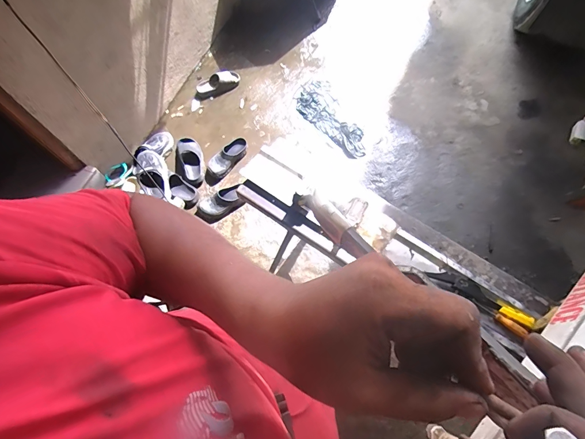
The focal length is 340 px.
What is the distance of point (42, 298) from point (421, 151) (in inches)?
74.30

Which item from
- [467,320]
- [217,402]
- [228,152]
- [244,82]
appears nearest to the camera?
[467,320]

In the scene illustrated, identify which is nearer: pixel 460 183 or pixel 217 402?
pixel 217 402

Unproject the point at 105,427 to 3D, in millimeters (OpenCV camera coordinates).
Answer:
(-92, 103, 166)

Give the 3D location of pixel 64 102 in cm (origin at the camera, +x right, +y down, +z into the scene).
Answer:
(-76.1, -39.2, 112.6)

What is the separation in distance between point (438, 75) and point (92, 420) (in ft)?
7.760

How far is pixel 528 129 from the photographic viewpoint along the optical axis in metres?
1.864

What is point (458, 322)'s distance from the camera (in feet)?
0.553

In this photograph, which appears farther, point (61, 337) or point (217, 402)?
point (217, 402)

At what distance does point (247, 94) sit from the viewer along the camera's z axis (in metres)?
1.959

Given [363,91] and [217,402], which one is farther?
[363,91]

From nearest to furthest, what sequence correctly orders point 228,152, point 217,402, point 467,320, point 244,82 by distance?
1. point 467,320
2. point 217,402
3. point 228,152
4. point 244,82

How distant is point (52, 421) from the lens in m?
0.150

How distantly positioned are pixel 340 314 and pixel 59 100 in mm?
1297

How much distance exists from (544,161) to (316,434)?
2.012 meters

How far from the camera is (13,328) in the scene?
0.529ft

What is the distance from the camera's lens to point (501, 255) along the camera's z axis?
1.562 metres

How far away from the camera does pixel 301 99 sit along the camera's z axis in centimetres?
198.0

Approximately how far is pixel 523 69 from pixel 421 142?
87.3 centimetres

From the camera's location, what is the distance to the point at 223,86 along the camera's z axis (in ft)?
6.432

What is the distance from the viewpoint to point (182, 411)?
0.206 m

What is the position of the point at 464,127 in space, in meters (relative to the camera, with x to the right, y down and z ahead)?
(0.958, -0.513, 1.872)

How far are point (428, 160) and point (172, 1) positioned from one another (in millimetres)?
1614
